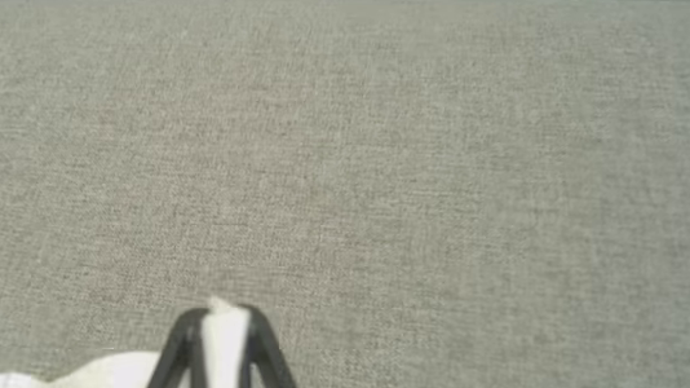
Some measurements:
The surface at (x=132, y=267) is how far from the camera? Report lengths in mm. Tell me briefly. -> It's about 187 mm away.
Camera distance of the surface at (x=38, y=238)? Report lengths in mm. Tell me briefly. -> Depth: 192 mm.
Is the surface at (x=23, y=305) more than 400 mm from where the picture was taken? -> No
